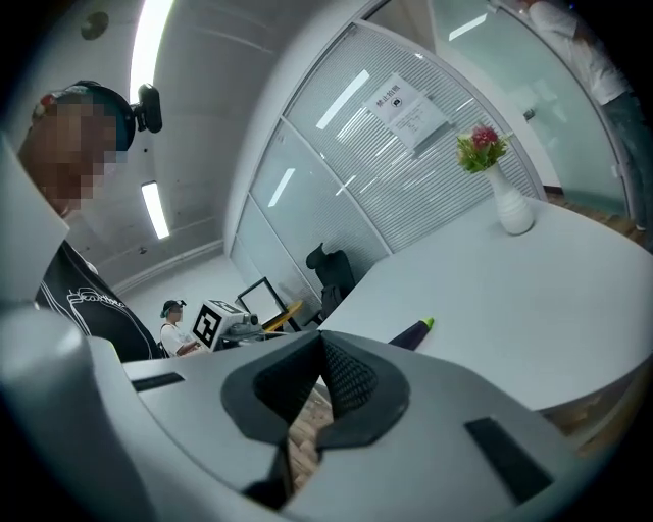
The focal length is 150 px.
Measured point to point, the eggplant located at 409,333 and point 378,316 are twenty-two centimetres apart.
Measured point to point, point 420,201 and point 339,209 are sixty-four centimetres apart.
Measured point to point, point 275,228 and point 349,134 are one hundred thirty-six centimetres apart.
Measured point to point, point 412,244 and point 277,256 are one hundred seventy-three centimetres apart.
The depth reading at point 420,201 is eighty-eight centimetres.
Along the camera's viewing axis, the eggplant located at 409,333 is twenty-eight centimetres out.
